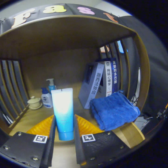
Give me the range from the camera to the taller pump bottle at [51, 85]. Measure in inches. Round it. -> 15 inches.
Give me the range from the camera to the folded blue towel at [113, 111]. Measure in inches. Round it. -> 10 inches.
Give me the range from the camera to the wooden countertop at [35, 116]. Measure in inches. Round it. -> 12 inches.
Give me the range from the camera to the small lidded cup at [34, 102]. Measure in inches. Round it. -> 14 inches.
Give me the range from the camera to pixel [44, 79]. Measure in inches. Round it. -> 17 inches.
